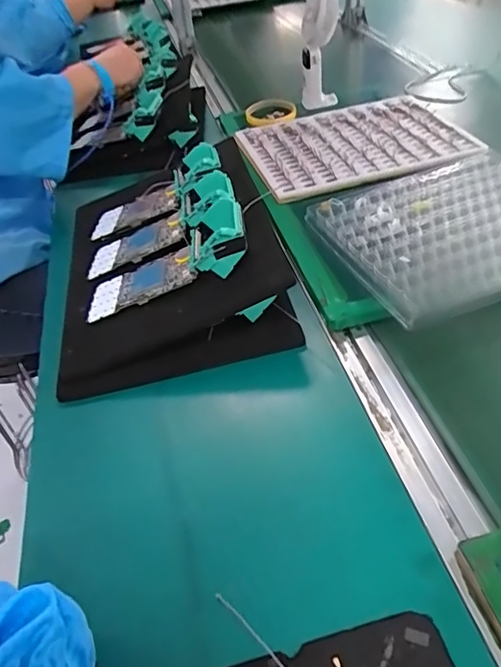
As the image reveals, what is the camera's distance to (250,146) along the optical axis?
87.1cm

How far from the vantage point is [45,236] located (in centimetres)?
95.9

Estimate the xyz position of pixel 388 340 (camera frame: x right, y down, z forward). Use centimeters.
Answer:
(13.9, 0.7, 51.9)

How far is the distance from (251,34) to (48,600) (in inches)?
96.21

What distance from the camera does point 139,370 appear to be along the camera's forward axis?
51.6 cm

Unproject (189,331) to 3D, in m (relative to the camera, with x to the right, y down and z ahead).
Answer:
(-0.060, -0.002, 0.510)

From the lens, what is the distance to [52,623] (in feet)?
0.972

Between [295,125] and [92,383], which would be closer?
[92,383]

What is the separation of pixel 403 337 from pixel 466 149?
405mm

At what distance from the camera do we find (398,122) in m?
0.865

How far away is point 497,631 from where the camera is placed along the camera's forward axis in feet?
1.031

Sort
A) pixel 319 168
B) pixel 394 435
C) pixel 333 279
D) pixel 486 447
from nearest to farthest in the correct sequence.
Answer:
1. pixel 394 435
2. pixel 486 447
3. pixel 333 279
4. pixel 319 168

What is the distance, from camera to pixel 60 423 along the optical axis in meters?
0.515

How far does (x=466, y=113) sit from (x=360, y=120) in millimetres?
359

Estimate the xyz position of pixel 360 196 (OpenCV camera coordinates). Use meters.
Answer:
(0.146, -0.182, 0.684)

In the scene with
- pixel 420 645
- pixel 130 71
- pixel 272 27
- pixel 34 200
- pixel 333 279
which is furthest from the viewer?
pixel 272 27

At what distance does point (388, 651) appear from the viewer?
31.3 centimetres

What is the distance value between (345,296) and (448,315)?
10.4cm

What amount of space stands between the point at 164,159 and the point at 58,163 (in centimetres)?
21.0

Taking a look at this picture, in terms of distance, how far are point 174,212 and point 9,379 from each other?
1.927 ft

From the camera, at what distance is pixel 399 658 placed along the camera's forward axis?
31.0 centimetres

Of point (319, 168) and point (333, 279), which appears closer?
point (333, 279)
